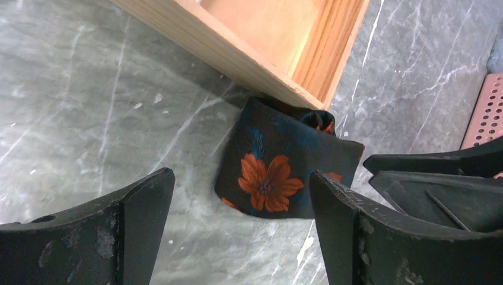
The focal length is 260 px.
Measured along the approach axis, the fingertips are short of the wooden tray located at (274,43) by 11 cm.
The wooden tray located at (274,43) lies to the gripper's right.
